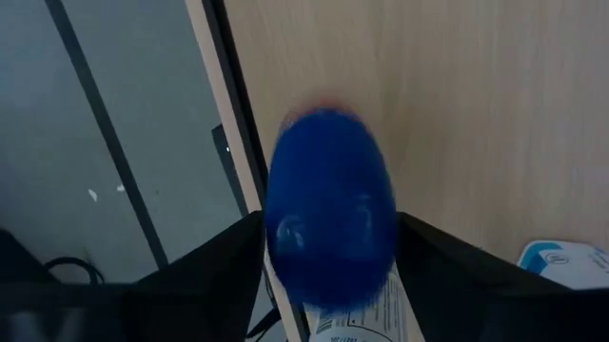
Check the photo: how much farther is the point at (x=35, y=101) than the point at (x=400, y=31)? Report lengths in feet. about 3.9 feet
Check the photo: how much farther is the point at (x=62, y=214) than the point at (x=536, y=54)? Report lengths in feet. about 4.5 feet
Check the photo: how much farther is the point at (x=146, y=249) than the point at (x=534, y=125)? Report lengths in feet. about 4.3 feet
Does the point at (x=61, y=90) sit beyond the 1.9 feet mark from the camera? yes
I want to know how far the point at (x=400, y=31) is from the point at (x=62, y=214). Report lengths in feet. about 6.1 feet
